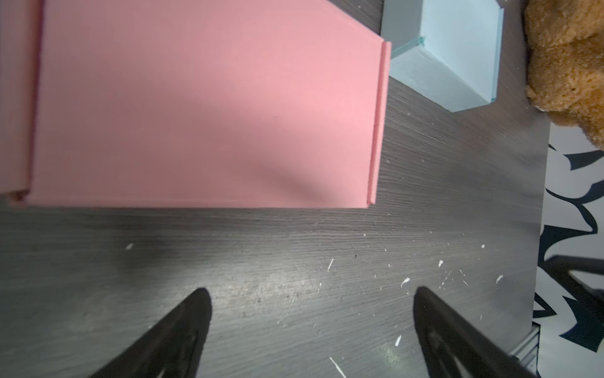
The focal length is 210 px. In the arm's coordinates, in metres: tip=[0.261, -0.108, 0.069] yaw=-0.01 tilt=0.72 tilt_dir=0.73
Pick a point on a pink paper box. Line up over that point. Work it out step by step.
Pink paper box: pixel (204, 104)
Where the gripper would land: (261, 261)
Error right in the picture ≈ -0.039 m
Error up in the picture ≈ 0.081 m
Picture right, in the arm's axes = (cos(yaw), sin(yaw)) = (cos(-0.01), sin(-0.01)) = (1.000, -0.010)
Picture up, in the arm's axes = (-sin(yaw), cos(yaw)) = (0.010, 1.000)
Move = error right * picture right + error up * picture up = -0.039 * (1.000, -0.010) + 0.081 * (0.010, 1.000) = (-0.038, 0.081) m
Goal = tip + move = (0.261, -0.108) + (-0.038, 0.081) = (0.223, -0.027) m
Distance to move = sqrt((-0.038)^2 + 0.081^2) = 0.089 m
Lined up to begin with (within 0.02 m)? 0.089 >= 0.02, so no
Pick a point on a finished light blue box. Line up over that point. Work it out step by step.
Finished light blue box: pixel (443, 36)
Where the gripper would land: (261, 261)
Error right in the picture ≈ 0.137 m
Error up in the picture ≈ 0.160 m
Picture right, in the arm's axes = (cos(yaw), sin(yaw)) = (cos(-0.01), sin(-0.01)) = (1.000, -0.010)
Picture up, in the arm's axes = (-sin(yaw), cos(yaw)) = (0.010, 1.000)
Move = error right * picture right + error up * picture up = 0.137 * (1.000, -0.010) + 0.160 * (0.010, 1.000) = (0.139, 0.159) m
Goal = tip + move = (0.261, -0.108) + (0.139, 0.159) = (0.400, 0.051) m
Distance to move = sqrt(0.139^2 + 0.159^2) = 0.211 m
Lined up to begin with (within 0.02 m)? 0.211 >= 0.02, so no
